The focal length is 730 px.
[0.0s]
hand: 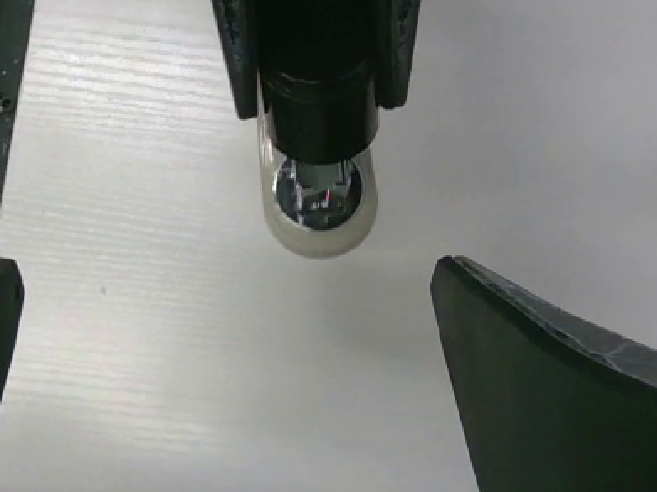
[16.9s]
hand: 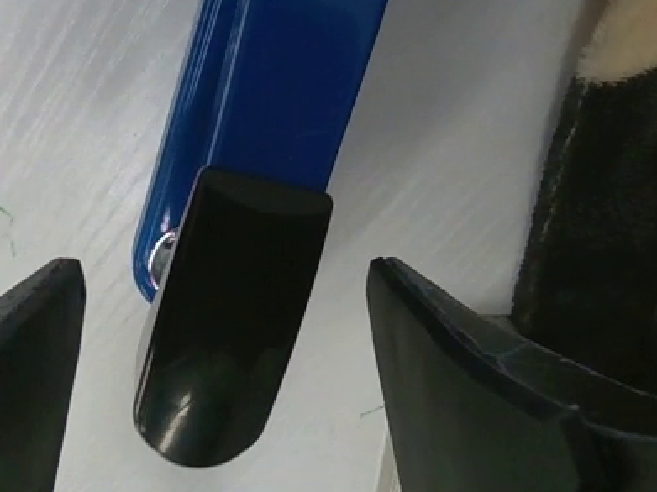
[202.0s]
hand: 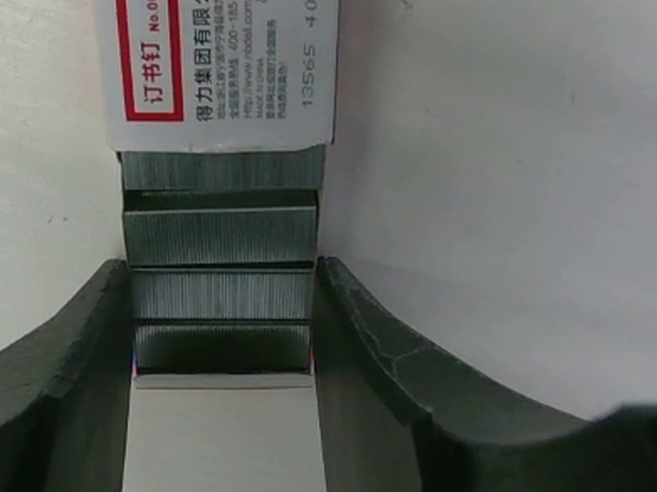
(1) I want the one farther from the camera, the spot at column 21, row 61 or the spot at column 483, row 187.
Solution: spot at column 483, row 187
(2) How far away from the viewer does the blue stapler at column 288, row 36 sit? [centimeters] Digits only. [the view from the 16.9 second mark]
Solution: 12.1
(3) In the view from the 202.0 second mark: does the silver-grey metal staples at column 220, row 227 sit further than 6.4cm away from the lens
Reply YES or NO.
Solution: YES.
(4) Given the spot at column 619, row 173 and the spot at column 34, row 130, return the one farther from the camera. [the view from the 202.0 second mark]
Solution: spot at column 619, row 173
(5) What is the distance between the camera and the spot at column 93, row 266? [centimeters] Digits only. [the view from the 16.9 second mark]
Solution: 19.9
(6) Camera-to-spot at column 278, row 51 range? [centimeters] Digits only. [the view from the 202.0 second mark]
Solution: 11.5
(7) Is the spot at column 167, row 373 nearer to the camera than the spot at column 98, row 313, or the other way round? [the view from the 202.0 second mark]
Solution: spot at column 98, row 313
